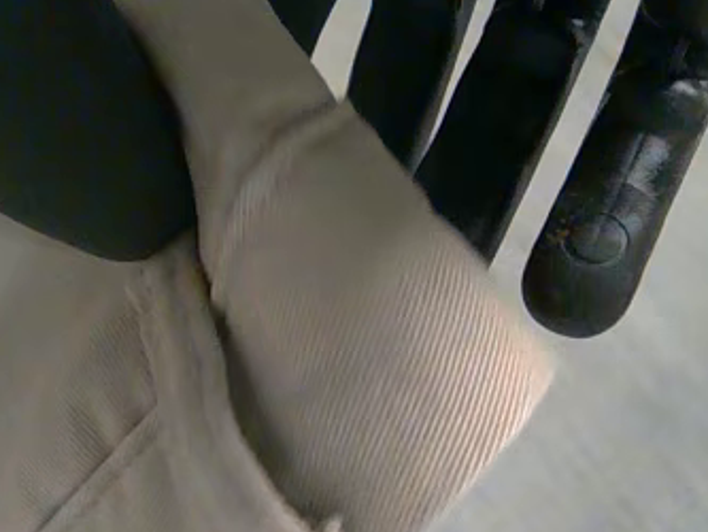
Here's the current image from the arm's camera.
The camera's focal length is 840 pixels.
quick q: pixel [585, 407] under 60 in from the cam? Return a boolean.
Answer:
True
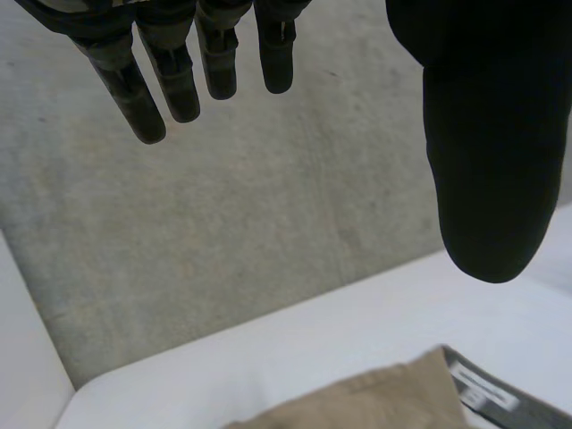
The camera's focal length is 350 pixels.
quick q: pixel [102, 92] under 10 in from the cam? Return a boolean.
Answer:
False
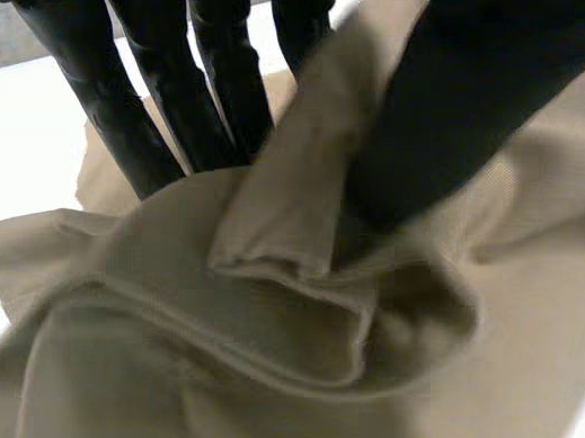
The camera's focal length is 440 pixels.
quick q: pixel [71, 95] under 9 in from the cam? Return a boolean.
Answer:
False
